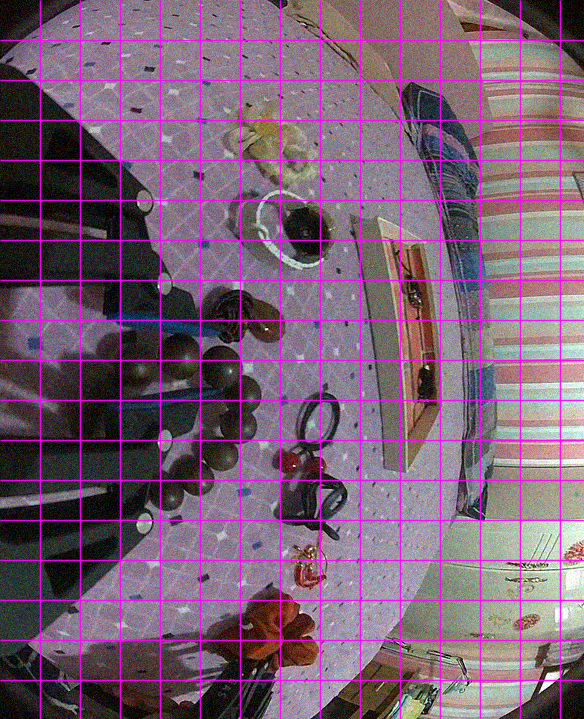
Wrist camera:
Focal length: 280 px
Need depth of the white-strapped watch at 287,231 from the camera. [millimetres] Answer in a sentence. In this image, the depth of the white-strapped watch at 287,231 is roughly 210 mm.
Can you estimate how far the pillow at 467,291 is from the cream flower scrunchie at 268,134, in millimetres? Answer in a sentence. The straight-line distance between the cream flower scrunchie at 268,134 and the pillow at 467,291 is 1079 mm.
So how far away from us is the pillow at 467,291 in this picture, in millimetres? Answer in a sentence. Looking through the camera, the pillow at 467,291 is about 936 mm away.
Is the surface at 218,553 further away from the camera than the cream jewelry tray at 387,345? no
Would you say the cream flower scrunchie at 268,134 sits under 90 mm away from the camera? no
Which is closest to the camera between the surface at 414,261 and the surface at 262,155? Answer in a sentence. Of the surface at 414,261 and the surface at 262,155, the lower depth value goes to the surface at 262,155.
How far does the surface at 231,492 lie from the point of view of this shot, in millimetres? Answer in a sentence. Measured from the camera, the surface at 231,492 is 161 mm away.
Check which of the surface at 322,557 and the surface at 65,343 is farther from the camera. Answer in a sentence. Seen from the camera, of the surface at 322,557 and the surface at 65,343 the further one is the surface at 322,557.
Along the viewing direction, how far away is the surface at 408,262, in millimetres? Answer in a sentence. Along the camera's viewing axis, the surface at 408,262 is 458 mm out.
